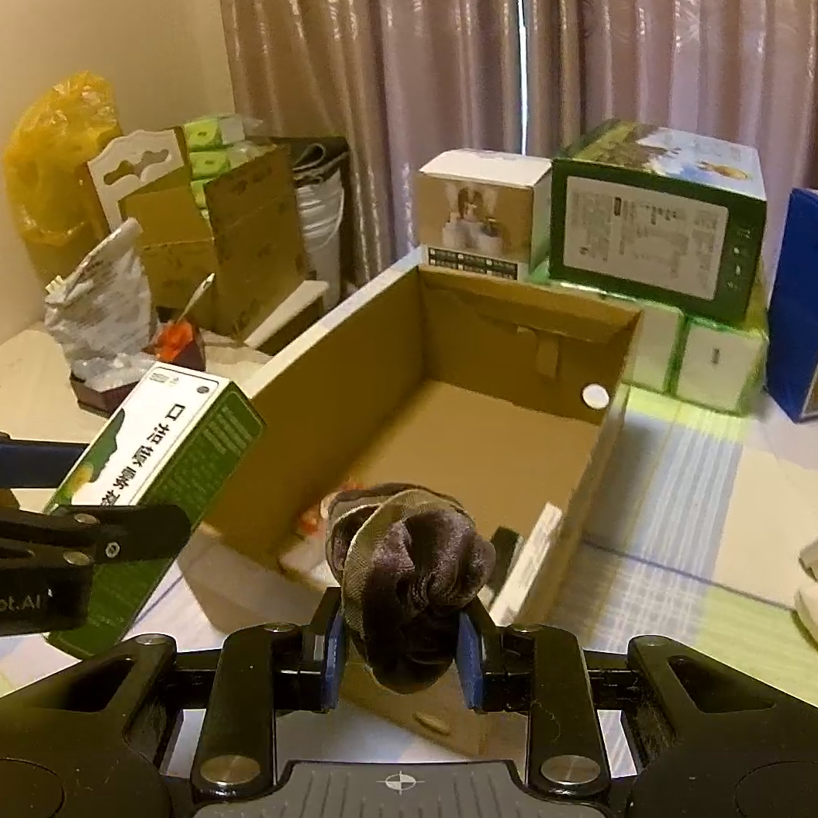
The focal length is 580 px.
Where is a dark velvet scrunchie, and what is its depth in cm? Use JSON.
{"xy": [413, 564], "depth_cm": 12.0}
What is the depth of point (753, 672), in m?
0.326
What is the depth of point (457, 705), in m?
0.267
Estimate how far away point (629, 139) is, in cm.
51.9
